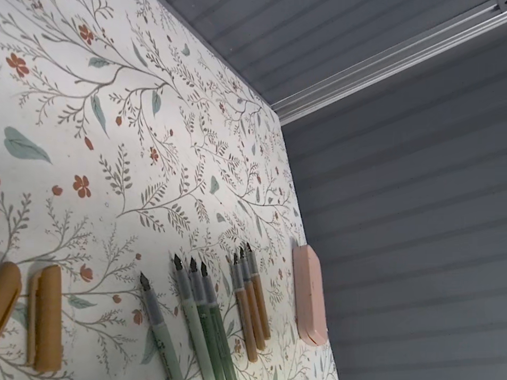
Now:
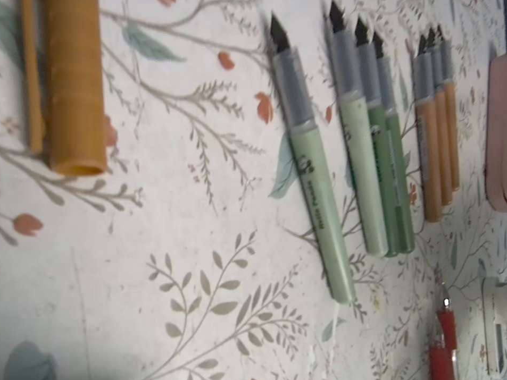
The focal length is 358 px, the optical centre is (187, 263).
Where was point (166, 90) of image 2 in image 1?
[86, 321]
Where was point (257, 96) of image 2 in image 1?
[133, 312]
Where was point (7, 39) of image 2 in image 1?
[21, 317]
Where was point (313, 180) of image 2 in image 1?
[165, 352]
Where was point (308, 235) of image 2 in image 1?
out of view
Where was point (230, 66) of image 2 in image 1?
[119, 300]
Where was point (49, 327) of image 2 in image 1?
out of view
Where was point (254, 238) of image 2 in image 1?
out of view
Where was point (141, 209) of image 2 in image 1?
out of view
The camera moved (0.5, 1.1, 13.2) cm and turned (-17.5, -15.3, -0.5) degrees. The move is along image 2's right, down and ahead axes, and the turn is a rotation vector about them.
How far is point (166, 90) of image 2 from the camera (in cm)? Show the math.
Match in image 1: (86, 321)
Lens distortion: small, but non-square pixels can throw off triangulation
Depth by eye: about 11.1 cm
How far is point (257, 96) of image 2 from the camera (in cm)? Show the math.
Match in image 1: (133, 312)
Lens distortion: small, but non-square pixels can throw off triangulation
Depth by eye: about 14.0 cm
